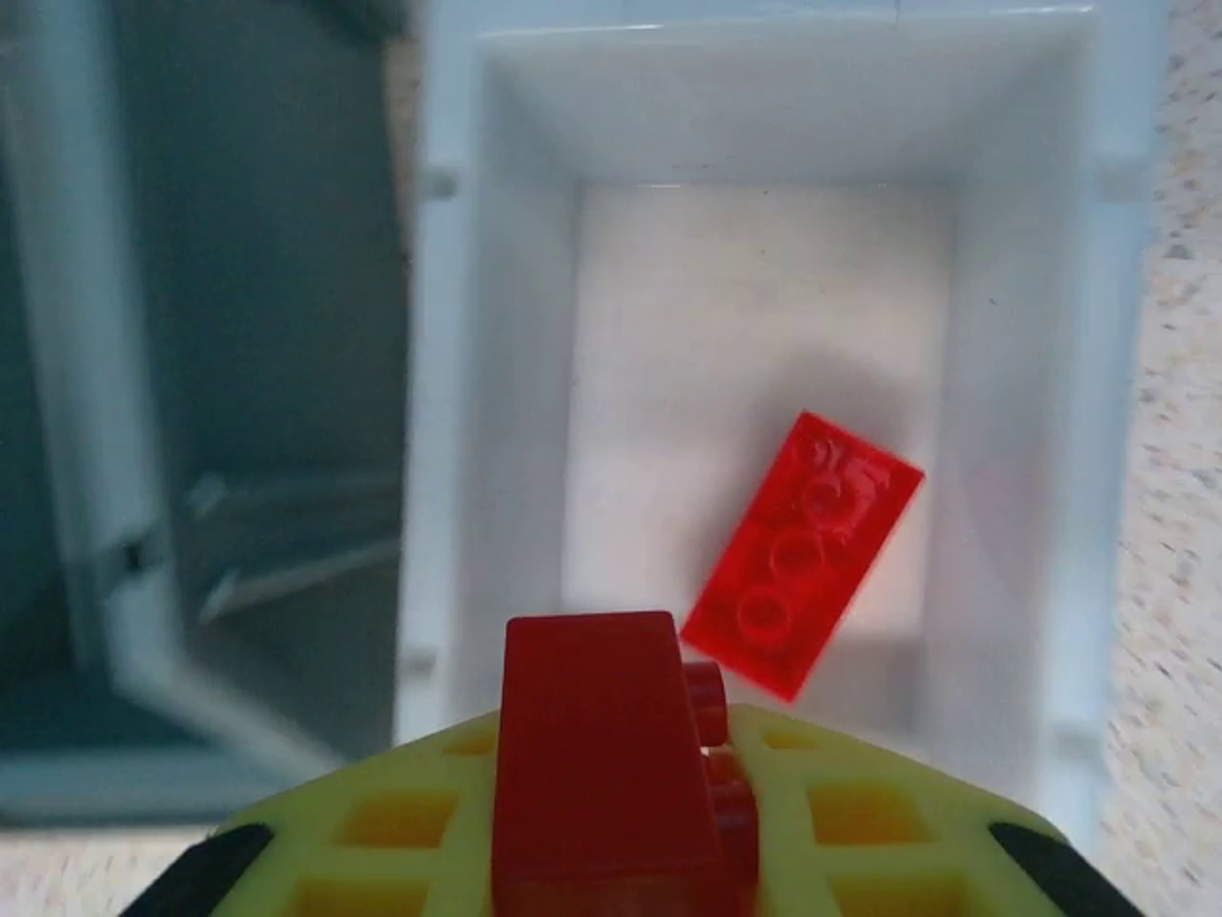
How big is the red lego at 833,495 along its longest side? 2.4in
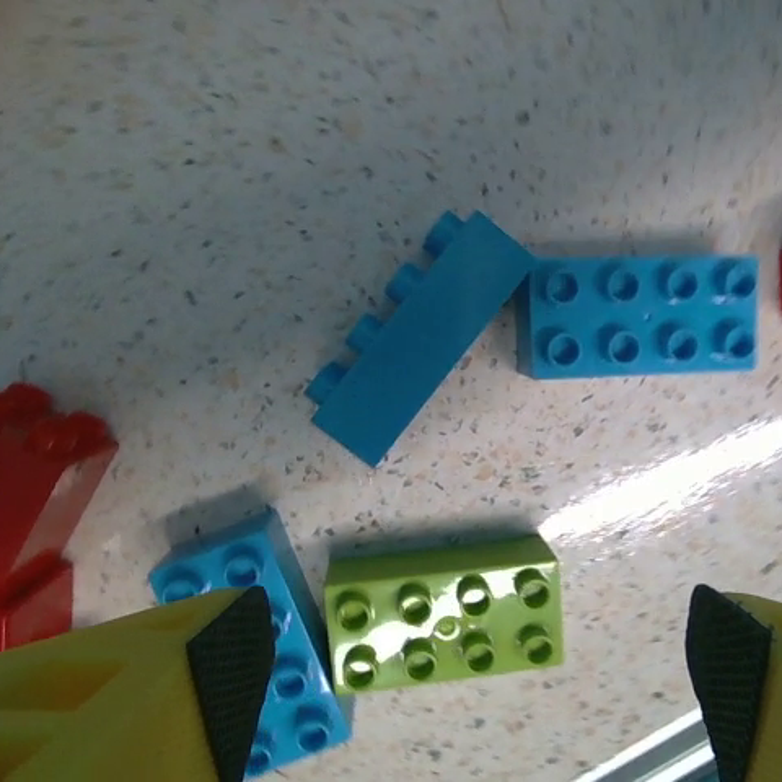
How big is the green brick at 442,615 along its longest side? 2.4in
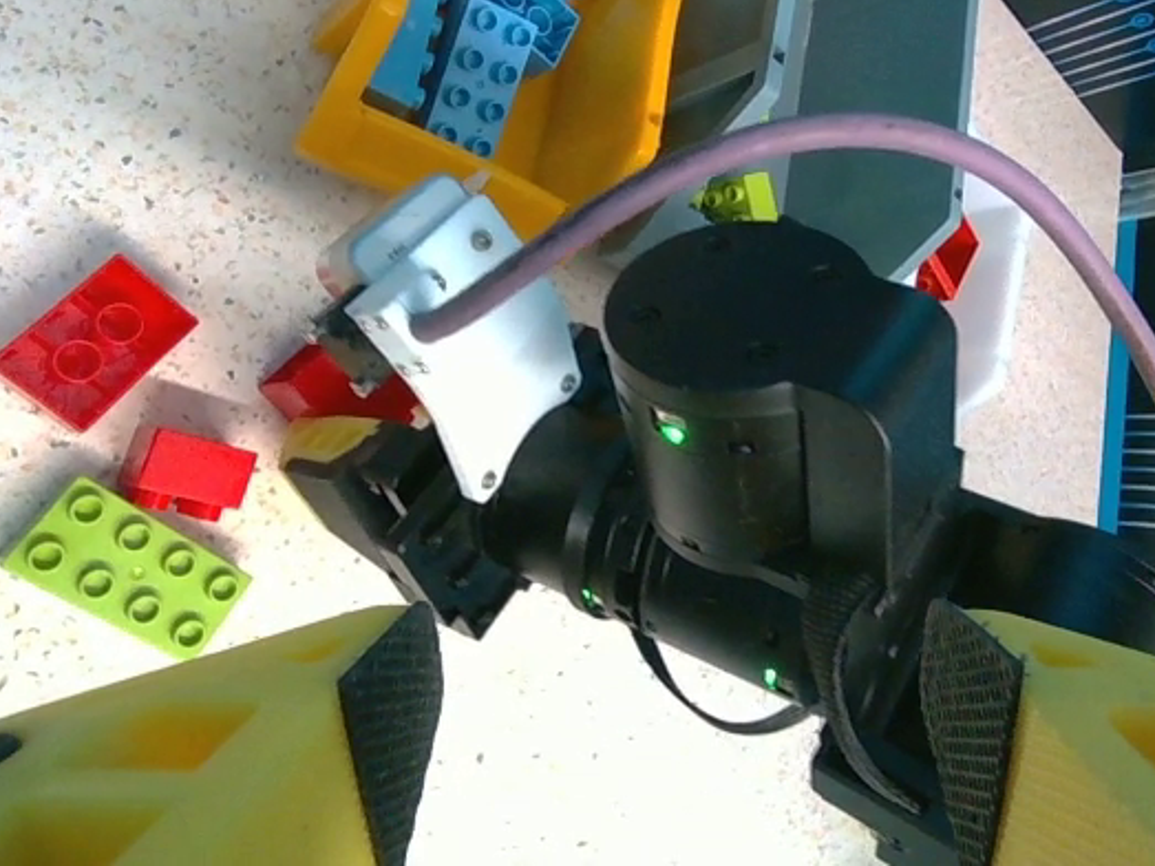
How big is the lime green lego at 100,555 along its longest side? 2.5in
